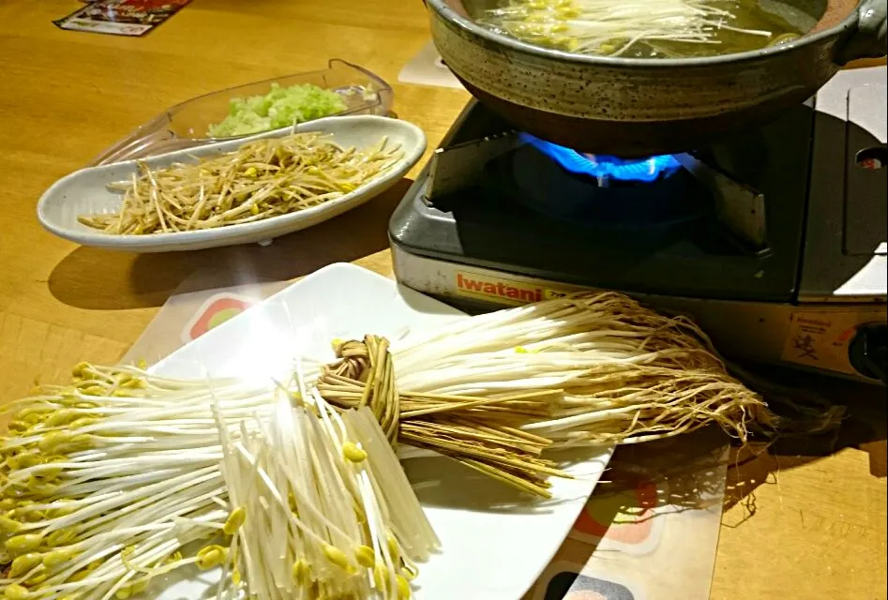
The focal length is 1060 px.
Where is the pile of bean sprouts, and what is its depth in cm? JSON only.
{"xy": [245, 186], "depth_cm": 61.0}
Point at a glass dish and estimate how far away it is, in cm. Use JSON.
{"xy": [215, 109], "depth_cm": 72.6}
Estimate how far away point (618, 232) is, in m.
0.513
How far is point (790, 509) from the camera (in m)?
0.472
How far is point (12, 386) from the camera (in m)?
0.548
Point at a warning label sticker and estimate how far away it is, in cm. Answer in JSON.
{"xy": [820, 339], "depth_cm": 48.9}
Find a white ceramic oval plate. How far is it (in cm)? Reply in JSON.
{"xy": [104, 200], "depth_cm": 63.3}
